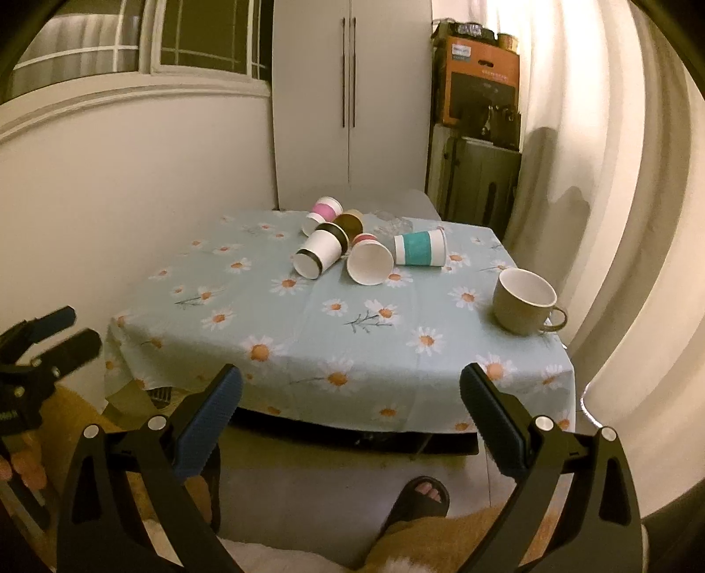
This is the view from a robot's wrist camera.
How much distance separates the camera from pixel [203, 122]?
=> Roughly 0.889 m.
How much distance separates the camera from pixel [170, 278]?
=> Roughly 0.472 m.
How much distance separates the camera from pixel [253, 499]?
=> Roughly 0.476 m.
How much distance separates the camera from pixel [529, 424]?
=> Roughly 0.064 m.
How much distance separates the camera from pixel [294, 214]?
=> Roughly 0.730 m.
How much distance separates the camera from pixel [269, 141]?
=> Roughly 1.571 m.
